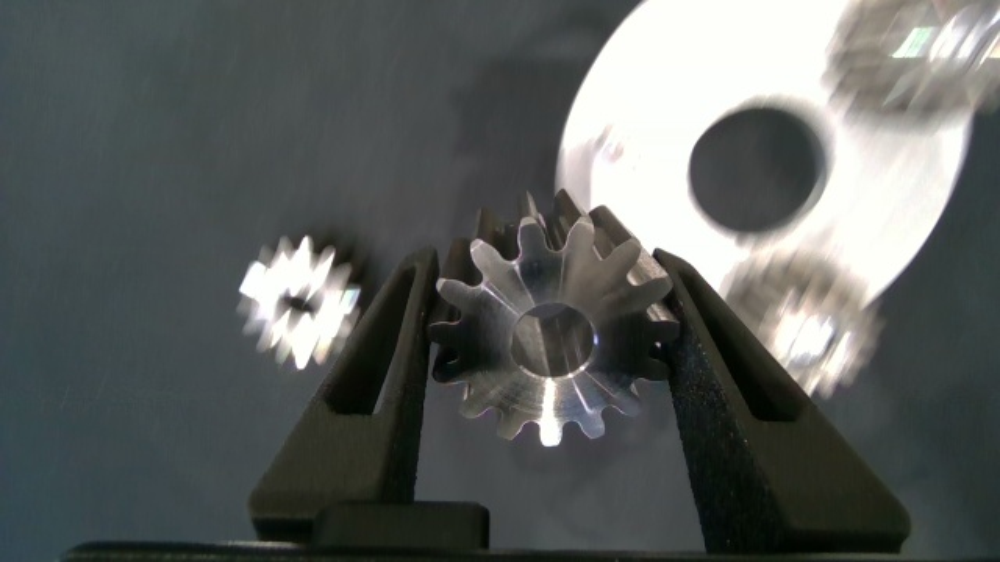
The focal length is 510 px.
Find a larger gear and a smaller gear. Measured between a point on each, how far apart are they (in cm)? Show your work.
Larger gear: at (557, 333), depth ≈ 10.8 cm
Smaller gear: at (300, 294), depth ≈ 17.9 cm
Gap across the image ≈ 8.3 cm
Depth gap = 17.9 − 10.8 = 7.1 cm
Distance = √(gap across the image² + depth gap²) = √(8.3² + 7.1²) = 10.9 cm
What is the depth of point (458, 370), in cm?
10.3
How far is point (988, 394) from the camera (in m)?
0.212
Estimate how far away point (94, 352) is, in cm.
21.7
